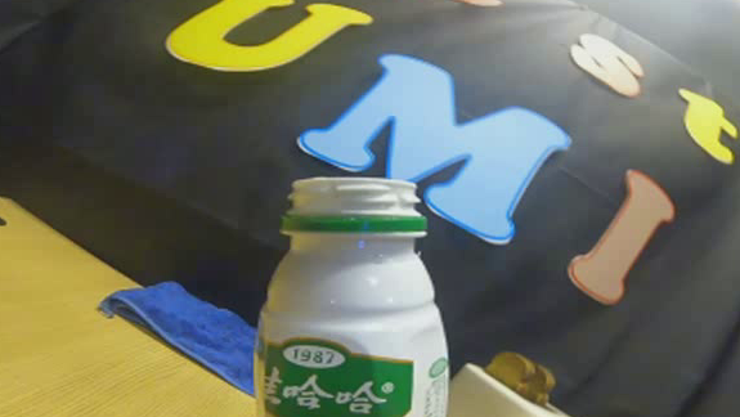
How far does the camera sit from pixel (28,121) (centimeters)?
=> 66.5 cm
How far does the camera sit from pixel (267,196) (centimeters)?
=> 61.2 cm
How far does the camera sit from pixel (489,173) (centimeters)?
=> 61.7 cm
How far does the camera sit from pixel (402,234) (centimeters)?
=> 10.9 cm
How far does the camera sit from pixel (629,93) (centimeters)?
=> 67.5 cm
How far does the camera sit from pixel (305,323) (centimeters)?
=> 10.0 cm
